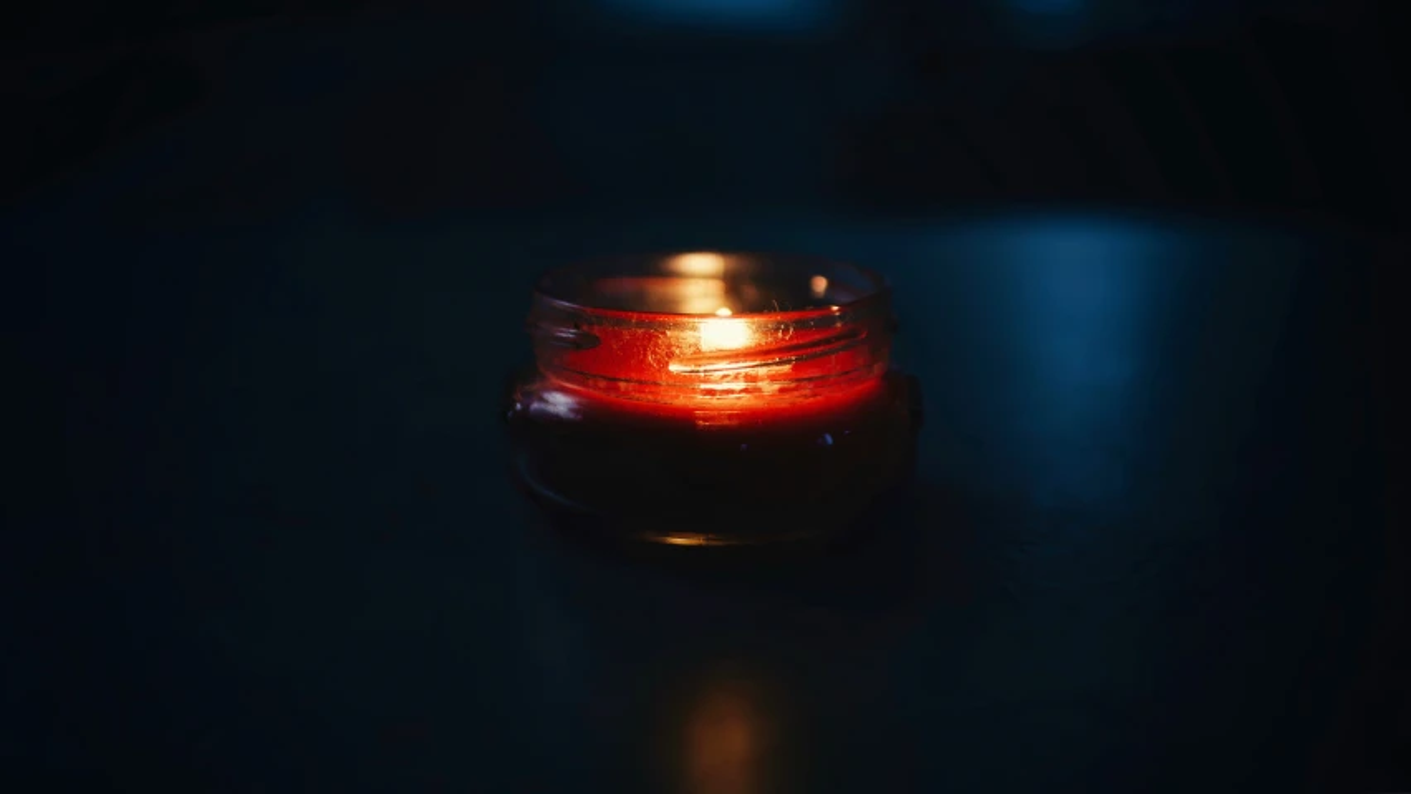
> The glass jar candle seen at (711, 398) length?
7 centimeters.
> Pick the farther one: the jar rim or the glass jar candle seen at (711, 398).
The jar rim.
> How long is the jar rim physically?
6 centimeters.
